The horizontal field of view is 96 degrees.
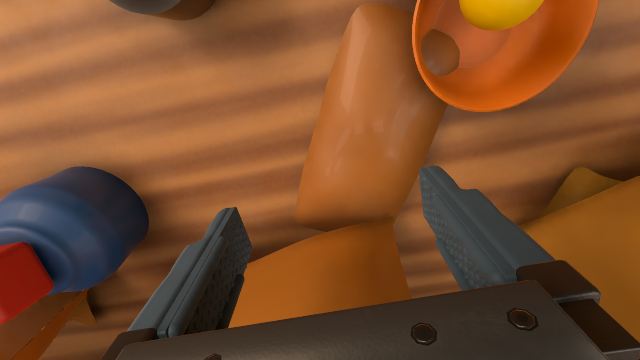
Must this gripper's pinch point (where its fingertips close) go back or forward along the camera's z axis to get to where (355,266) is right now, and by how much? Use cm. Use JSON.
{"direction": "forward", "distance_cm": 6.5}

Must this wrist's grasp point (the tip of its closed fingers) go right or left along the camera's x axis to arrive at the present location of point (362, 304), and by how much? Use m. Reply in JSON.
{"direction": "right", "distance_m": 0.022}

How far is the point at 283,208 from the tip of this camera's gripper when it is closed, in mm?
168

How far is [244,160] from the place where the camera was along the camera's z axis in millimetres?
292

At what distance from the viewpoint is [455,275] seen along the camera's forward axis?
0.353 ft

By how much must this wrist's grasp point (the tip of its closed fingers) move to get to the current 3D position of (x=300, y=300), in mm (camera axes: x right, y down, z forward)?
(-19, 66, 45)

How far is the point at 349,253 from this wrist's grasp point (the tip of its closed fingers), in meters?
0.093

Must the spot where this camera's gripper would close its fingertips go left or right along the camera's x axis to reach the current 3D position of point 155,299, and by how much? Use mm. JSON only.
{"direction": "left", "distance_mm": 61}

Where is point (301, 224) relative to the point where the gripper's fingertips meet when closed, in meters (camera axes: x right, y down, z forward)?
(-0.026, 0.033, 0.169)

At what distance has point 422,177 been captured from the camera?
135 mm

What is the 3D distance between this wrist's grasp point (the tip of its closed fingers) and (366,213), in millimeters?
143

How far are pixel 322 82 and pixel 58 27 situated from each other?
0.228 m

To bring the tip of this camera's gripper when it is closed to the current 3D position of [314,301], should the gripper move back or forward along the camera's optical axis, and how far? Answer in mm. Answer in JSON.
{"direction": "forward", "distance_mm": 42}

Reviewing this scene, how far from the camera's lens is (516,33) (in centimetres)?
23.2

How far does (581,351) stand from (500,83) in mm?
242

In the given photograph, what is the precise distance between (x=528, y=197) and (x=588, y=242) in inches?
3.14

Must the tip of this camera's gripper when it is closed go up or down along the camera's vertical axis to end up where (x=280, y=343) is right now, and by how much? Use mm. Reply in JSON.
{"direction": "down", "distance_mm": 18}

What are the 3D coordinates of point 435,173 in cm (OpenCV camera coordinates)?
(5.3, -0.3, 13.1)

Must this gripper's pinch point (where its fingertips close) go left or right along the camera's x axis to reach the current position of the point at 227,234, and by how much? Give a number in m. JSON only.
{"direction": "left", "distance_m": 0.048}

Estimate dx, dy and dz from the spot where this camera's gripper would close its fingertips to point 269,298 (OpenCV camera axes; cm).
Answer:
(-4.2, 7.0, 5.7)
